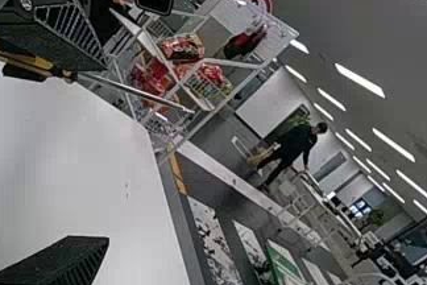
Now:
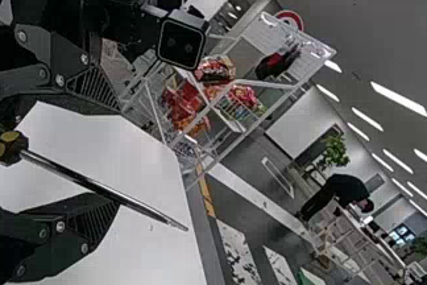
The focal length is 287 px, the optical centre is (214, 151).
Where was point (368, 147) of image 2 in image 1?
[332, 126]
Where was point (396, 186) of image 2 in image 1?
[356, 163]
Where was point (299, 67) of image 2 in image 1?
[265, 48]
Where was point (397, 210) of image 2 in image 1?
[356, 185]
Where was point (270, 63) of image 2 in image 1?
[238, 43]
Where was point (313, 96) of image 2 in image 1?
[281, 77]
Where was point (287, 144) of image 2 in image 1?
[256, 123]
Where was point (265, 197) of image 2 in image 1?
[234, 174]
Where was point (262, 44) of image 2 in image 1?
[231, 23]
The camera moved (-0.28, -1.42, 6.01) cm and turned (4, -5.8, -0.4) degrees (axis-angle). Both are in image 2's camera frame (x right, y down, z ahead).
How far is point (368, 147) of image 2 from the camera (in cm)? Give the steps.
In image 1: (332, 126)
Lens distortion: small
Corrected for the turn = (332, 126) rotated by (-4, 5.8, 0.4) degrees = (367, 146)
Shift in x = 367 − 368 = -1 px, too small to triangulate
Depth by eye ≈ 746.2 cm
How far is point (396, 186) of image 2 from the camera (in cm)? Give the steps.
In image 1: (356, 163)
Lens distortion: small
Corrected for the turn = (356, 163) rotated by (-4, 5.8, 0.4) degrees = (395, 186)
Shift in x = 395 − 396 = -1 px, too small to triangulate
Depth by eye ≈ 774.3 cm
